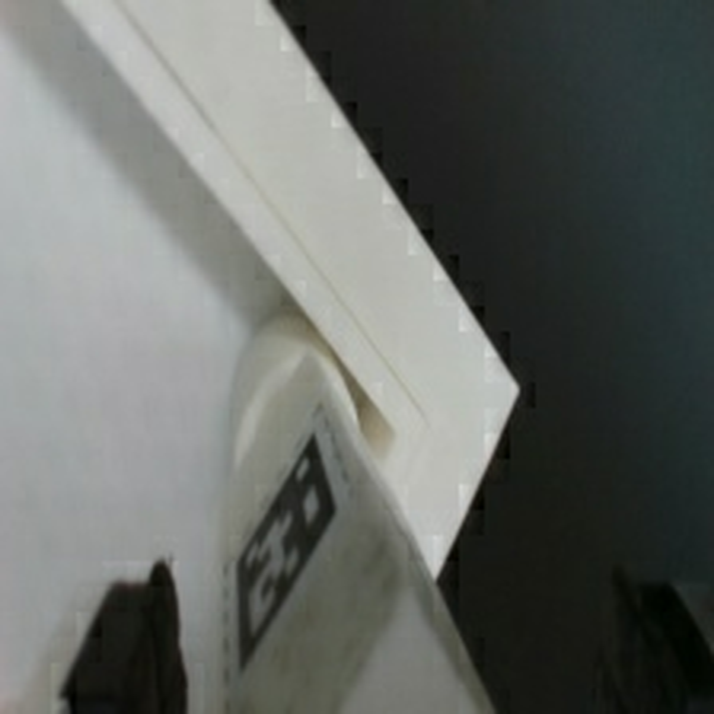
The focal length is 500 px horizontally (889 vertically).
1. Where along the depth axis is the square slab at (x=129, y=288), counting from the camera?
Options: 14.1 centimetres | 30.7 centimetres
14.1 centimetres
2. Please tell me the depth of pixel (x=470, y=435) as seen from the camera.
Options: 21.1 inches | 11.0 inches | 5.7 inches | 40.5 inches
5.7 inches
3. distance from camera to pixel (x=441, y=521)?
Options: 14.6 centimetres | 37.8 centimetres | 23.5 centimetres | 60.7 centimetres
14.6 centimetres
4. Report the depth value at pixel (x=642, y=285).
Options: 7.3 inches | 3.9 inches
7.3 inches
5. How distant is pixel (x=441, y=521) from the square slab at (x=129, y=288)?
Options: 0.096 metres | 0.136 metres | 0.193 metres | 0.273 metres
0.096 metres
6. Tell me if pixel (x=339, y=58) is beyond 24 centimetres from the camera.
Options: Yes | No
No
